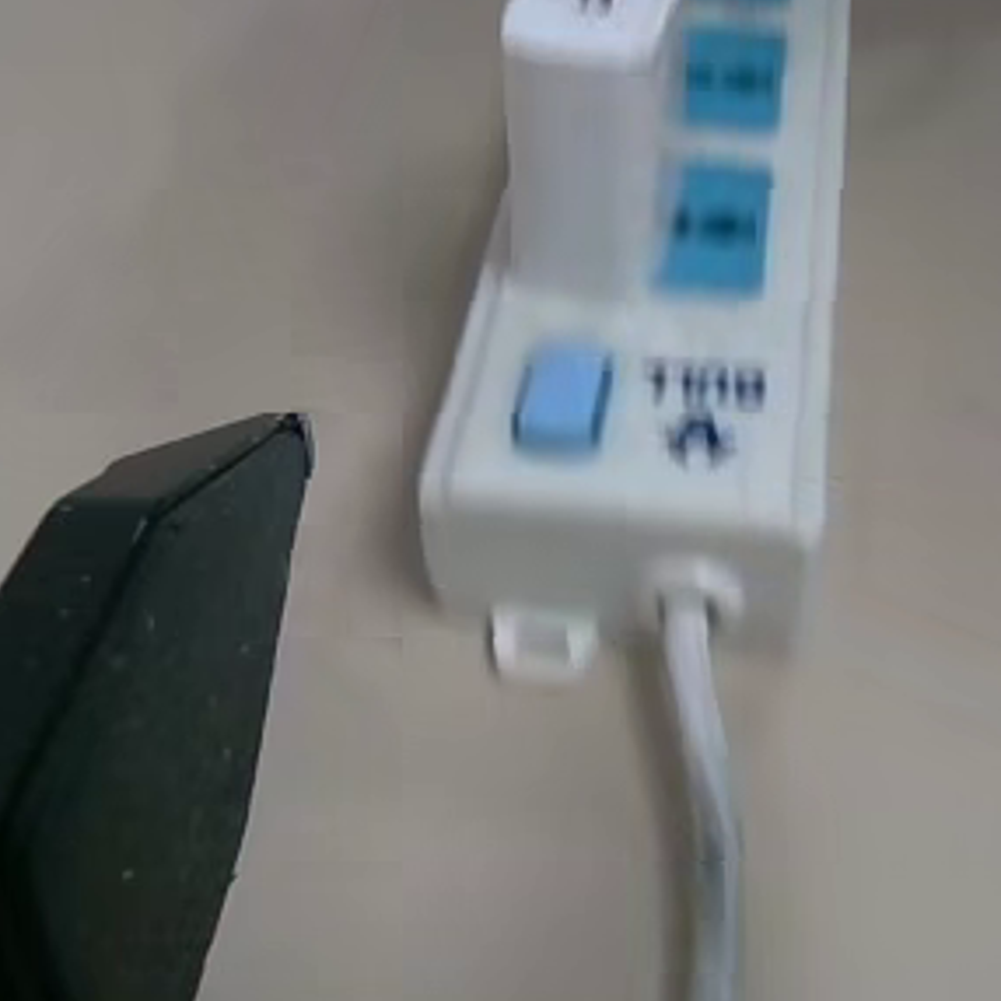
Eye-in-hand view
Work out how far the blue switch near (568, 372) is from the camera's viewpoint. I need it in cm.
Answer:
It's 19.9 centimetres away.
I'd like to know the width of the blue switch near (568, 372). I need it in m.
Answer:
Somewhere near 0.012 metres.
